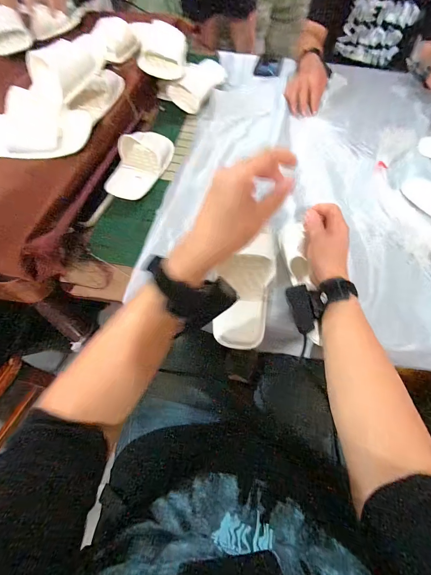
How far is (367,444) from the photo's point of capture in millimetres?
311

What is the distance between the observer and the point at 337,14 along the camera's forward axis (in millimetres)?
981

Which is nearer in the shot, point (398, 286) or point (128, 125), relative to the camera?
point (398, 286)

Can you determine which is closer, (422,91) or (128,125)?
(128,125)

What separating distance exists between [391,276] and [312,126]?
0.462m

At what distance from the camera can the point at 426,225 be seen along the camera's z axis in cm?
53.6

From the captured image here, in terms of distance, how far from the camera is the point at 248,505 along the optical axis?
316mm

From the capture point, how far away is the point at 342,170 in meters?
0.633

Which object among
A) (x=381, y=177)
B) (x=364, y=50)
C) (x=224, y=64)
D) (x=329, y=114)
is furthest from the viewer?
(x=364, y=50)

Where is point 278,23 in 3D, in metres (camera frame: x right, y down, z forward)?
(0.399, -1.683, 1.800)

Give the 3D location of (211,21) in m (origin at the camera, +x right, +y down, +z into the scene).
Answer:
(-0.019, -1.252, 1.330)

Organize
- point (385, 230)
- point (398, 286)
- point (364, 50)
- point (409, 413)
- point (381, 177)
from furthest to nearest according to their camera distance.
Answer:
1. point (364, 50)
2. point (381, 177)
3. point (385, 230)
4. point (398, 286)
5. point (409, 413)

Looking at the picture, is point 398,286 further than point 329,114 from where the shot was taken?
No

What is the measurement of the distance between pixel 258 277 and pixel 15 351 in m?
0.597

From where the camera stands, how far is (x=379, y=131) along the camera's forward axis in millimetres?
706

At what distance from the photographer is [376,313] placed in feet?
1.536

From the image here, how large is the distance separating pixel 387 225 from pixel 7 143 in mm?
697

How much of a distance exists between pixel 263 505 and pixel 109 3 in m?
1.607

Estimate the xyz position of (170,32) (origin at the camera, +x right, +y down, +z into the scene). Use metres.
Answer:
(-0.120, -0.682, 0.758)

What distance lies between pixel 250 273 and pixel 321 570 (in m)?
0.350

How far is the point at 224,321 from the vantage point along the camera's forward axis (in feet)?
1.437

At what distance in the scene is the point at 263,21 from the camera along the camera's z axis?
1.801 m

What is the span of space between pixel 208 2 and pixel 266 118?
1035 mm
